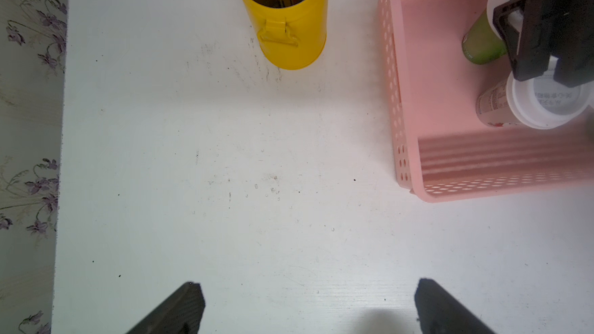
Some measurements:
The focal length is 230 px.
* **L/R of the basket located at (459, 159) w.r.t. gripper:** right
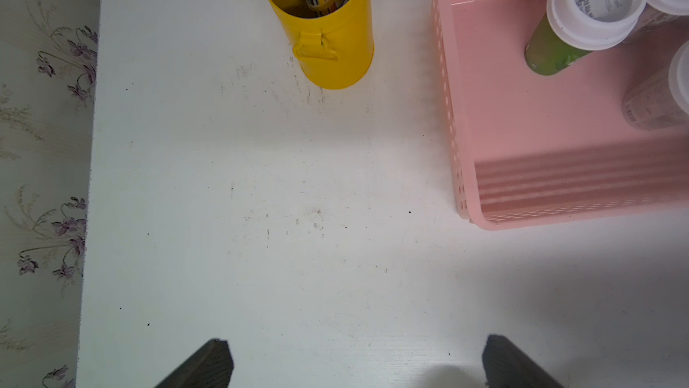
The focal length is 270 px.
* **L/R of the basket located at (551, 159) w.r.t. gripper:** right
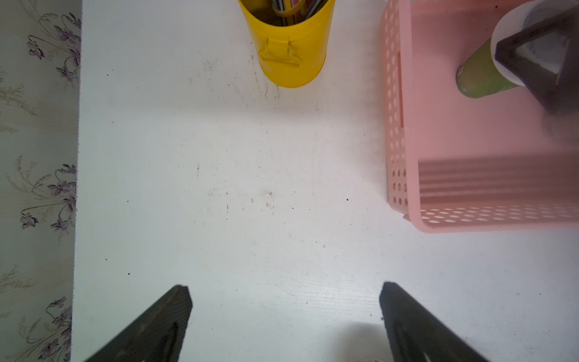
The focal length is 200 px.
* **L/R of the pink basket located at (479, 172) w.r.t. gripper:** right
